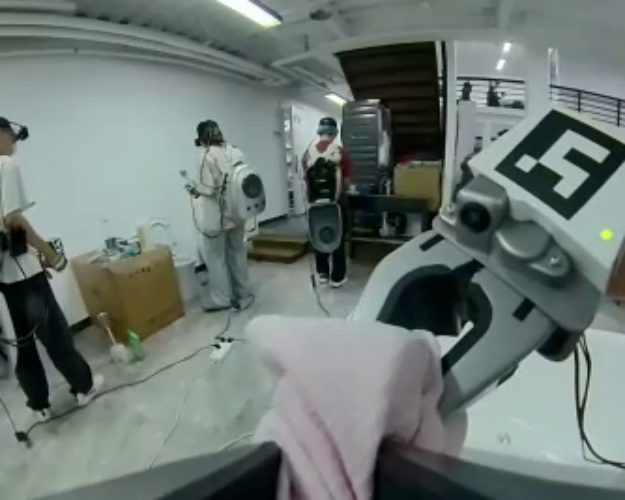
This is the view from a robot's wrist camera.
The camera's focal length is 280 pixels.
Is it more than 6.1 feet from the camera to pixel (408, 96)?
Yes

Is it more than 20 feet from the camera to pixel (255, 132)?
No

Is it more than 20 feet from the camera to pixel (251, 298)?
No

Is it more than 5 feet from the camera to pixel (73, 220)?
Yes

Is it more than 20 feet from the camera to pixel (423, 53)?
No

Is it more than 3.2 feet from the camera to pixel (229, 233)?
Yes

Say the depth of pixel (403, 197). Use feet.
9.7 feet

